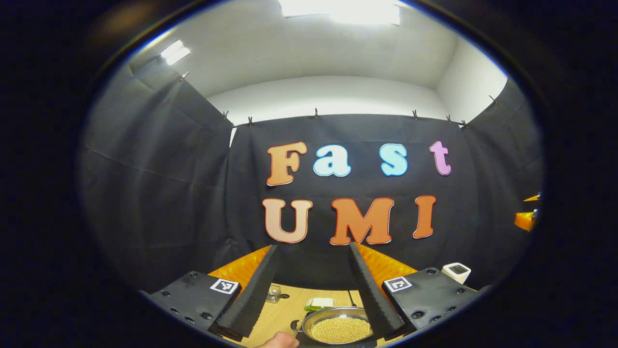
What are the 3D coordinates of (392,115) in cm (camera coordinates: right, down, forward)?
(61.8, -48.8, 92.9)

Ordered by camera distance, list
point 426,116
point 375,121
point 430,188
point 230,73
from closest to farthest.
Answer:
point 430,188, point 375,121, point 426,116, point 230,73

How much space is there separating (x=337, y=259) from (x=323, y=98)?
2209mm

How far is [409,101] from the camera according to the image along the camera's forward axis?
5.369 feet

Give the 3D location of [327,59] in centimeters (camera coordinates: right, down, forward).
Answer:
(29.5, -199.1, 169.9)

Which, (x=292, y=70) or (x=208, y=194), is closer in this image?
(x=208, y=194)

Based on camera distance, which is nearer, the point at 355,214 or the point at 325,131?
the point at 355,214

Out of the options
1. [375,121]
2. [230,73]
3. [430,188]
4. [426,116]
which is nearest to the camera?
[430,188]

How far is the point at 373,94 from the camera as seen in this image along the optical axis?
6.039 feet

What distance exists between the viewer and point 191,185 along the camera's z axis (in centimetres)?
67.5

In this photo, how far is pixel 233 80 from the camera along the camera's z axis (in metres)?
2.186

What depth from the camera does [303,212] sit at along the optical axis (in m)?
0.849

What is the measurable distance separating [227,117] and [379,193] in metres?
1.421

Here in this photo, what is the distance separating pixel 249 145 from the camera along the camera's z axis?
1079mm

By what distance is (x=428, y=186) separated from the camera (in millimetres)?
713

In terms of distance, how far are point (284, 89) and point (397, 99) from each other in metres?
1.777

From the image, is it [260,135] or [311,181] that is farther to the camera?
[260,135]

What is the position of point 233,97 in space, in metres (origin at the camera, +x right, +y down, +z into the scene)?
(-1.412, -1.668, 2.345)

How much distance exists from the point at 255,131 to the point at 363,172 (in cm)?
86.6

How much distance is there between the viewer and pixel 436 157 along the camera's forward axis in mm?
722

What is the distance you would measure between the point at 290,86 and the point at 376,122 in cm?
189.0

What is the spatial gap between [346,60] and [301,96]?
1.017m

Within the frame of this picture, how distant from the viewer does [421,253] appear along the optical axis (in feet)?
2.005
